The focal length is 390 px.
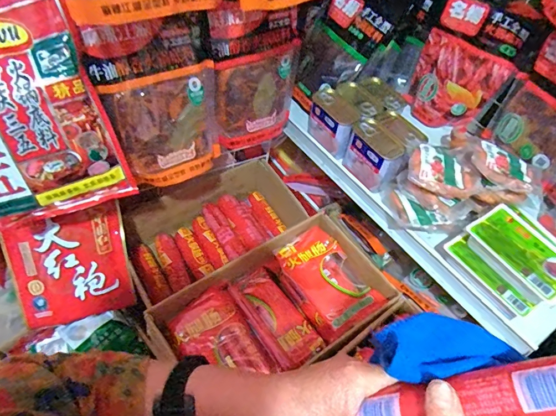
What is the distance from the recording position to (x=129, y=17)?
1.278ft

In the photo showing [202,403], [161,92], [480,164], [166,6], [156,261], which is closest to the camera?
[202,403]

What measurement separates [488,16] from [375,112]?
0.777 ft

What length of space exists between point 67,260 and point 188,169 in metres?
0.24

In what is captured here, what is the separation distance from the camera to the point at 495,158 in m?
0.60

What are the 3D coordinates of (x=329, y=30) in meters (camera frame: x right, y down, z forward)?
(0.099, -0.342, 0.764)

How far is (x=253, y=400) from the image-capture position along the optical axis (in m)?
0.29

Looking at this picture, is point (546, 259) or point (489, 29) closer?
point (546, 259)

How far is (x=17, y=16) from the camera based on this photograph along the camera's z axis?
16.06 inches

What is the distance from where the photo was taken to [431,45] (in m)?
0.75

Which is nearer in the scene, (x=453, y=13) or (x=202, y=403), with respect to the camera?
(x=202, y=403)

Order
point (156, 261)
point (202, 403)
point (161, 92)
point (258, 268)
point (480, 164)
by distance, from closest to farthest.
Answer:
point (202, 403) < point (161, 92) < point (480, 164) < point (258, 268) < point (156, 261)

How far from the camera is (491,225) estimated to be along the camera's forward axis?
1.873 ft

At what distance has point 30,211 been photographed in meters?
0.48

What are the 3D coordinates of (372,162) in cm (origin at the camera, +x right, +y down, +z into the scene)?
(15.3, -7.4, 64.2)

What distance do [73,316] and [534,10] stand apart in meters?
0.90

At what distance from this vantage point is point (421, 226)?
61.5cm

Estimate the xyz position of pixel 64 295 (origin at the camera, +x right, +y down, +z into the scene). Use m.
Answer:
(-0.348, 0.144, 0.613)

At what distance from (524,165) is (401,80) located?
1.075 ft

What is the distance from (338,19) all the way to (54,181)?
1.899 feet

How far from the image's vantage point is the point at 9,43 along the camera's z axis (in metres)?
0.41

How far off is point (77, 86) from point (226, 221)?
1.308ft

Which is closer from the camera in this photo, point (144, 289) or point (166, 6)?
point (166, 6)
